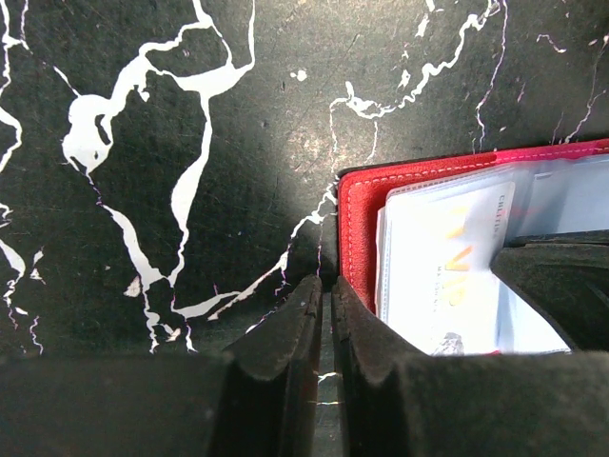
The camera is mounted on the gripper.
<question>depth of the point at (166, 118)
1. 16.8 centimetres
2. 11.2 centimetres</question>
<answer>2.</answer>
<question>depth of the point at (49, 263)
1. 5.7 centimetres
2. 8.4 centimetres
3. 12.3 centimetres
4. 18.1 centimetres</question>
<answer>3.</answer>
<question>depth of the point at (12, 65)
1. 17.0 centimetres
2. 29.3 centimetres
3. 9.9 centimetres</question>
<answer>3.</answer>
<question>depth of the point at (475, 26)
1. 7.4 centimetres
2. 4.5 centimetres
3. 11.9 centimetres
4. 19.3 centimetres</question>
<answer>3.</answer>
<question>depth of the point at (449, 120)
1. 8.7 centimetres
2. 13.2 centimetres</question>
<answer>2.</answer>
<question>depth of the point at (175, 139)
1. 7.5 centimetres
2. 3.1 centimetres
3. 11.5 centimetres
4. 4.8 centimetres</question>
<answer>3.</answer>
